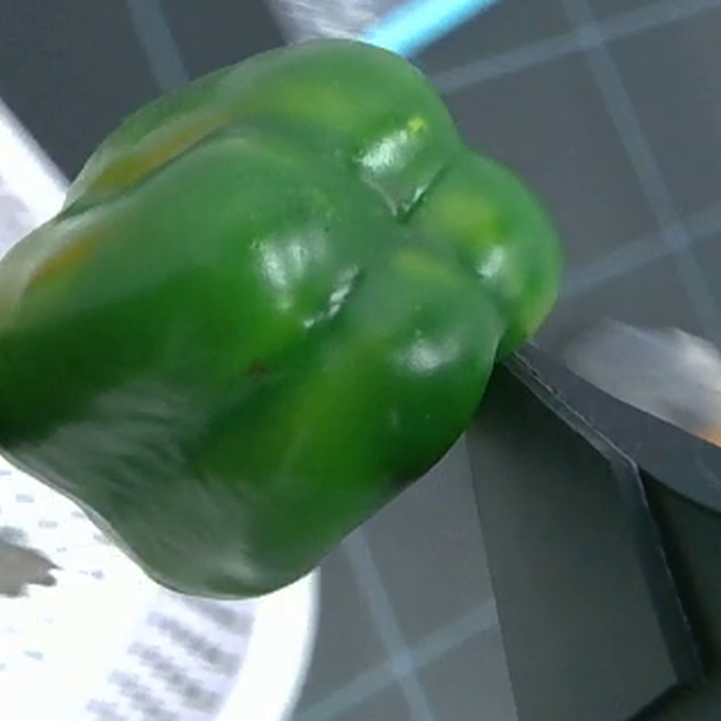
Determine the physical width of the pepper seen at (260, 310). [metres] 0.074
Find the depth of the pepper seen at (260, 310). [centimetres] 9.6
